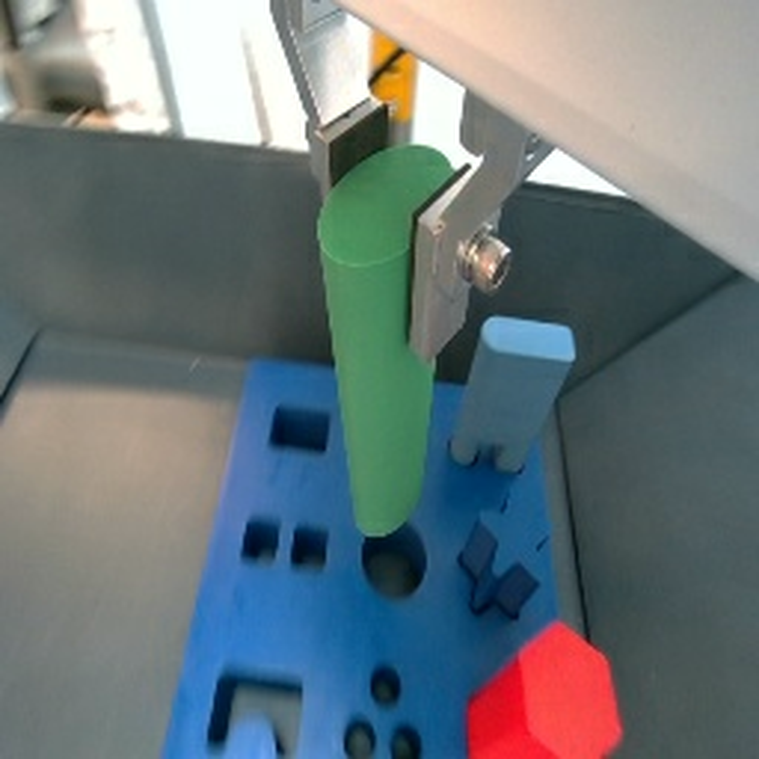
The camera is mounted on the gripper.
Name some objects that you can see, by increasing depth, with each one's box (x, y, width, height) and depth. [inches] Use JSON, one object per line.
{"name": "red hexagonal block", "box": [468, 623, 155, 136], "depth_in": 7.2}
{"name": "light blue block", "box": [451, 317, 124, 154], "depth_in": 10.6}
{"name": "blue board with holes", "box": [163, 362, 394, 397], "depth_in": 11.2}

